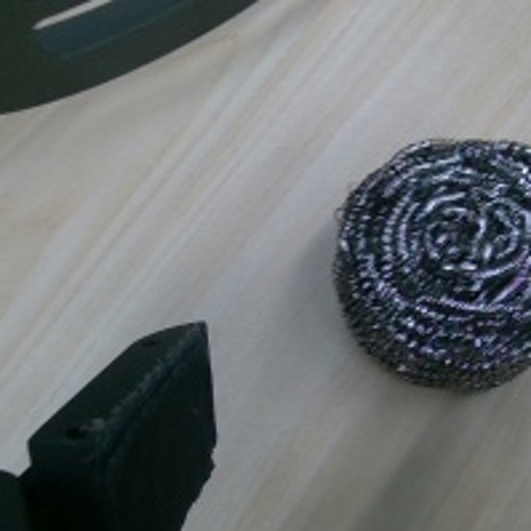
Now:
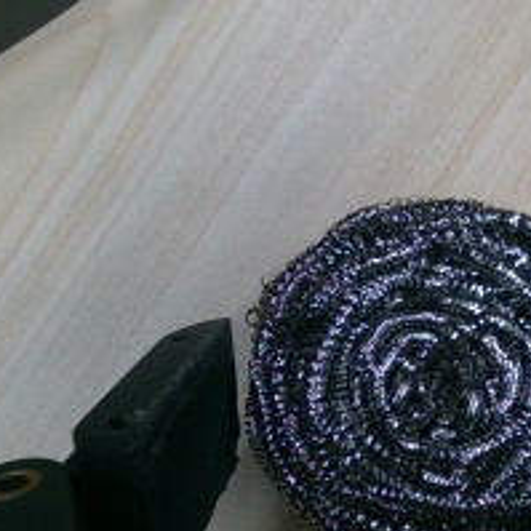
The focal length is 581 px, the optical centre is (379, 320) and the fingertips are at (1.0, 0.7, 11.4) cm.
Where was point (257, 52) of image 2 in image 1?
[341, 64]
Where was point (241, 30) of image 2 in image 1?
[330, 50]
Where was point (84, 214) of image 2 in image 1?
[211, 164]
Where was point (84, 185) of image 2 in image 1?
[213, 145]
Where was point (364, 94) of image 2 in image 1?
[416, 96]
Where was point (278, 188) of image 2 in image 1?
[352, 153]
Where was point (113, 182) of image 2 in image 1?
[233, 144]
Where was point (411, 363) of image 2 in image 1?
[448, 224]
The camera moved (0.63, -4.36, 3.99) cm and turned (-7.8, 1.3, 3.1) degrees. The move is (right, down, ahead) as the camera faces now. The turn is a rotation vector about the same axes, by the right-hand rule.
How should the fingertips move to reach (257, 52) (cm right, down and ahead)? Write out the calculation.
Same point in image 1: (341, 64)
Lens distortion: small
Corrected for the turn = (341, 64) rotated by (7.8, -1.3, -3.1) degrees = (307, -35)
Shift in y = -35 - 52 = -87 px
Pixels from centre = -35 - 320 = -355 px
Depth = (focal length × move down - pixels from centre × move ahead) / shift = (581 × (-4.36) - (-355) × 3.99) / (-87) = (-2533.16 - (-1416.45)) / (-87) = -1116.71 / (-87) = 12.8 cm
Right of the camera = (x - centre x) × depth / focal length = (257 - 379) × 12.8 / 581 = -2.7 cm
Down from the camera = (y - centre y) × depth / focal length = (52 - 320) × 12.8 / 581 = -5.9 cm
From the fingertips = (right, down, depth) - fingertips = (-2.7, -5.9, 12.8) - (1.0, 0.7, 11.4) = (-3.7, -6.6, 1.4) cm
Between the fingers? no
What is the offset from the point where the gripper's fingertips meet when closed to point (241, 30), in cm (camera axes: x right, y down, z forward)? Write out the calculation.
Same point in image 1: (330, 50)
Lens distortion: small
Corrected for the turn = (330, 50) rotated by (7.8, -1.3, -3.1) degrees = (294, -50)
Shift in y = -50 - 30 = -80 px
Pixels from centre = -50 - 320 = -370 px
Depth = (focal length × move down - pixels from centre × move ahead) / shift = (581 × (-4.36) - (-370) × 3.99) / (-80) = (-2533.16 - (-1476.3)) / (-80) = -1056.86 / (-80) = 13.2 cm
Right of the camera = (x - centre x) × depth / focal length = (241 - 379) × 13.2 / 581 = -3.1 cm
Down from the camera = (y - centre y) × depth / focal length = (30 - 320) × 13.2 / 581 = -6.6 cm
From the fingertips = (right, down, depth) - fingertips = (-3.1, -6.6, 13.2) - (1.0, 0.7, 11.4) = (-4.1, -7.3, 1.8) cm
Between the fingers? no
